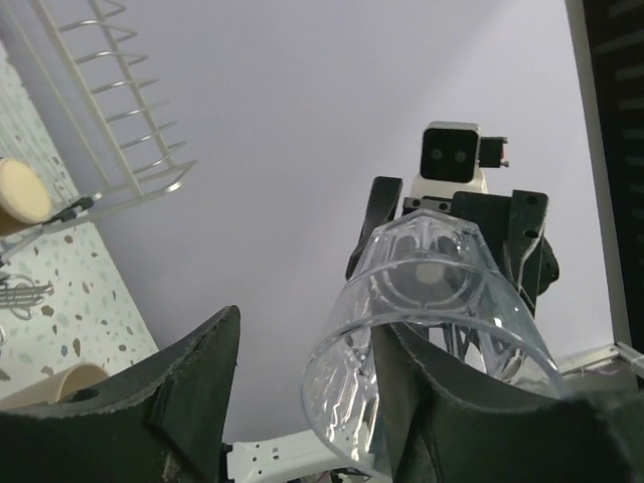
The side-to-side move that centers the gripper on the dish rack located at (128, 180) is twenty-one centimetres to the left.
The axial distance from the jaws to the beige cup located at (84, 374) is eight centimetres.
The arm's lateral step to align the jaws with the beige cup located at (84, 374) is twenty-three centimetres to the left.
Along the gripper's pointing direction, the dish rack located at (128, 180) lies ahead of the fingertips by twenty-six centimetres.
